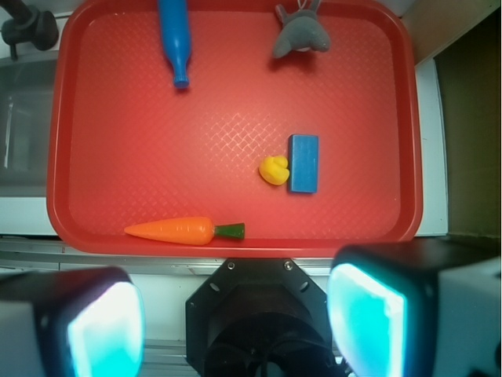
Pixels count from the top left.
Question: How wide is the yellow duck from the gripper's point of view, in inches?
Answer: 1.2 inches

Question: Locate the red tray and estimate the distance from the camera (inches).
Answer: (126, 141), 11.1 inches

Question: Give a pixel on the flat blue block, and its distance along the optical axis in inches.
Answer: (303, 162), 10.6 inches

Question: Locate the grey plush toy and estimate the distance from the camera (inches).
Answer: (300, 35), 9.9 inches

